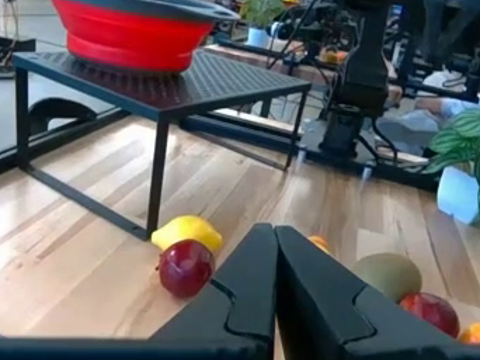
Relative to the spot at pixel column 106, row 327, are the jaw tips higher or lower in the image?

higher

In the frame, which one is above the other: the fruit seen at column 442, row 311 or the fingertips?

the fingertips

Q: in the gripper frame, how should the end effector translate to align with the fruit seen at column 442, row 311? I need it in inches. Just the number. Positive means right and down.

6.3, 6.7

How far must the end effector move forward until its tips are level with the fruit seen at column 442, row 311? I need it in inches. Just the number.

8.1

